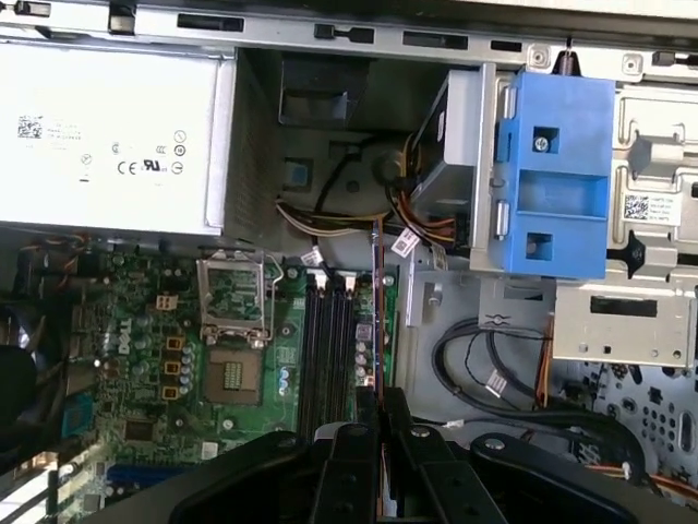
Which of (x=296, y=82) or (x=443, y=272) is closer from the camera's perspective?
(x=296, y=82)

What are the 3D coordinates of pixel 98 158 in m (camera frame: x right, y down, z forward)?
(-0.107, -0.046, 0.183)

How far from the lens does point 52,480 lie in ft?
1.043

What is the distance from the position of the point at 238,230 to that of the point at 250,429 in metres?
0.181

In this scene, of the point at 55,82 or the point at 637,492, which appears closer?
the point at 637,492

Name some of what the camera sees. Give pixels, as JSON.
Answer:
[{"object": "ram", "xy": [378, 307]}]

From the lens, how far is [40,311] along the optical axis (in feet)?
0.814

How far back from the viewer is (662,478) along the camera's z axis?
24.7cm

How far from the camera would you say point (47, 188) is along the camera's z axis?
18.2 centimetres

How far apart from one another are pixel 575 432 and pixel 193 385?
0.882ft

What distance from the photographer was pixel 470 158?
0.182 meters

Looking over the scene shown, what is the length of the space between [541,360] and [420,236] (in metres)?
0.112

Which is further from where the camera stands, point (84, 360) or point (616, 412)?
point (84, 360)

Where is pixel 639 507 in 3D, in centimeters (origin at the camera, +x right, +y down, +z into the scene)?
(5.4, 4.4, 7.9)

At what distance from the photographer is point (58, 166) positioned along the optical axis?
0.599 ft

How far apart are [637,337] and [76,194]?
0.807 ft

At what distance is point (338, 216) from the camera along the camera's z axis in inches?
12.86

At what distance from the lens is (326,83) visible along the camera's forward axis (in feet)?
0.605
